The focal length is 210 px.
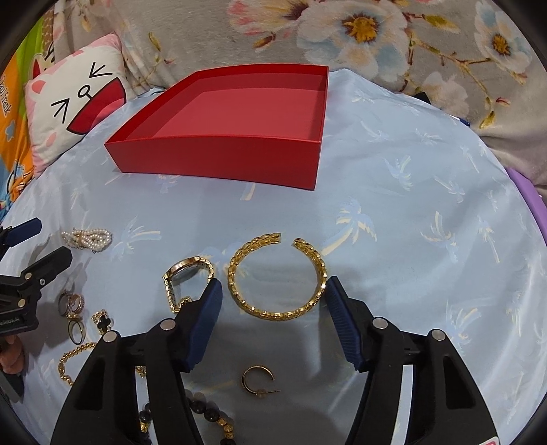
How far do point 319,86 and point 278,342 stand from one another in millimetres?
356

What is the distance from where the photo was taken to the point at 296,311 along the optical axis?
0.112 meters

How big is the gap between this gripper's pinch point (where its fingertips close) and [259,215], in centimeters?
5.8

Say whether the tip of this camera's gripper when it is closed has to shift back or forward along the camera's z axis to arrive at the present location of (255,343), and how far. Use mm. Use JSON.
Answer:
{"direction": "back", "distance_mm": 26}

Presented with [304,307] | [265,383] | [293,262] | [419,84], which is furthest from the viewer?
[419,84]

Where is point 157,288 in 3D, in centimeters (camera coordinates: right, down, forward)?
(-7.9, 3.9, 12.2)

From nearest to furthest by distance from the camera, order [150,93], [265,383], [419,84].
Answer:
[265,383] → [419,84] → [150,93]

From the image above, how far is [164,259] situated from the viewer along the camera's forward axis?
13.6 centimetres

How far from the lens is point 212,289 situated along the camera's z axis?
0.098m

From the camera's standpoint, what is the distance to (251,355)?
3.88 inches

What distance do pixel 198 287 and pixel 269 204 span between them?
0.082 m

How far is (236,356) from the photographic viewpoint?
9.8 centimetres

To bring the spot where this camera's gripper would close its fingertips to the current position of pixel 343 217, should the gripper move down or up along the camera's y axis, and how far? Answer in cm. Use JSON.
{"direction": "up", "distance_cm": 4.6}

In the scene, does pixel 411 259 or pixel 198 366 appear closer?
pixel 198 366

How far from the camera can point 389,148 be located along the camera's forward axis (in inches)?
8.32

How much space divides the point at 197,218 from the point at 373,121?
0.258 m

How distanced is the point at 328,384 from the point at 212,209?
14.7cm

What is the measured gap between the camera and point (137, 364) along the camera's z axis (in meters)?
0.056

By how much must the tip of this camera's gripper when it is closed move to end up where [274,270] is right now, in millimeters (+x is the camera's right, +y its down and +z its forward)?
(-1, -11, 2)

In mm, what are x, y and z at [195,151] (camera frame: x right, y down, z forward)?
(-69, -67, 164)

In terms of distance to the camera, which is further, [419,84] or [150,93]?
[150,93]

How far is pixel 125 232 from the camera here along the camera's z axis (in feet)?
0.497

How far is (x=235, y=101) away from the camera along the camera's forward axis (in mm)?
287

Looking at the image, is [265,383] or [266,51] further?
[266,51]

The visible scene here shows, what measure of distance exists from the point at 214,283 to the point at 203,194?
0.096m

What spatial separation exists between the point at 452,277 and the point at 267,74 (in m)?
0.374

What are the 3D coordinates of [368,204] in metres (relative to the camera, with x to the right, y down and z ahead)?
(0.078, -0.021, 0.164)
